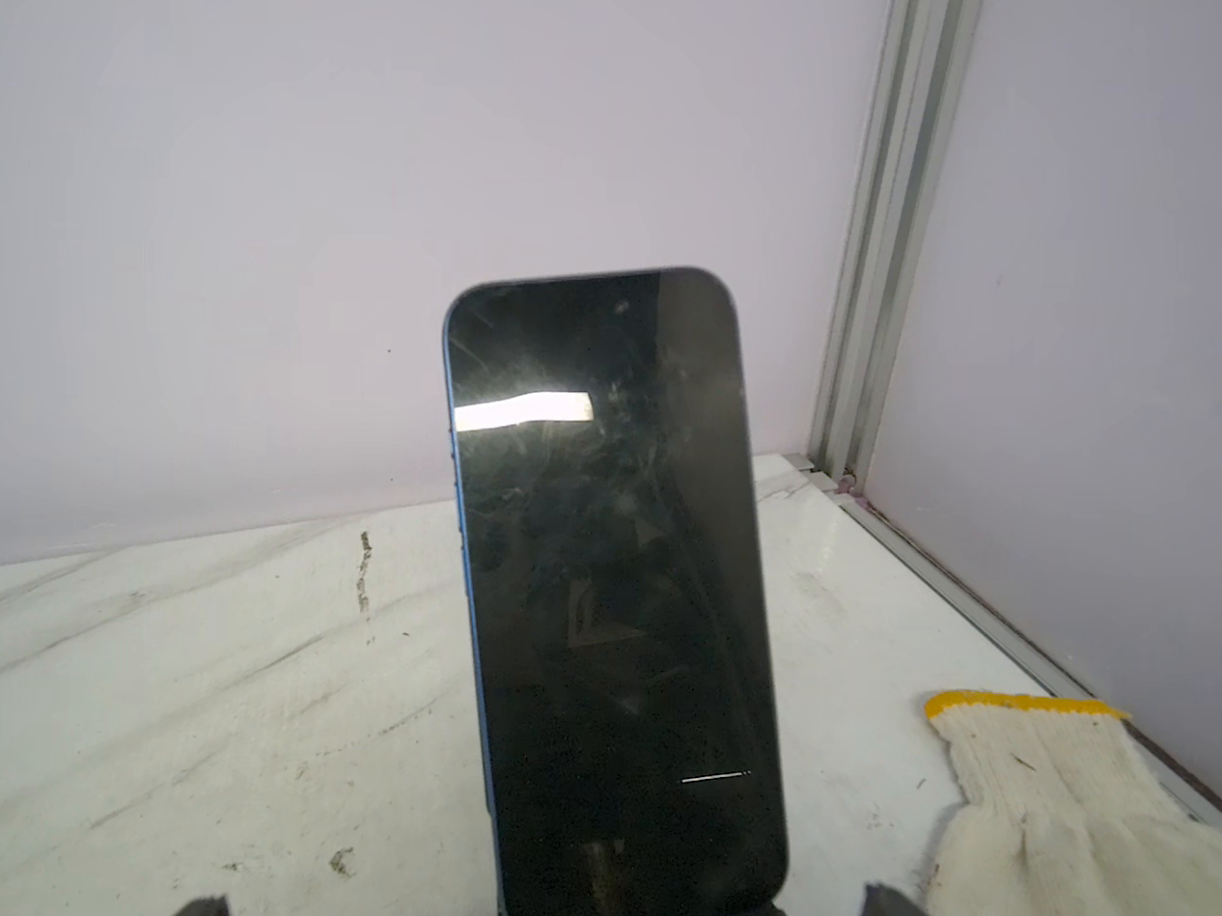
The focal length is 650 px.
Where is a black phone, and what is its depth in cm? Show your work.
Position in the image: (606, 497)
Endpoints: (471, 618), (761, 590)
Size in the image = sqrt((761 - 471)^2 + (618 - 590)^2) = 291 px
True size ≈ 7.3 cm
Depth = focal length * true size / size in the image = 650 * 7.3 / 291 = 16.3 cm
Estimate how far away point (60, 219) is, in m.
0.322
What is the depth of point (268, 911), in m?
0.206
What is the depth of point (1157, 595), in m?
0.290
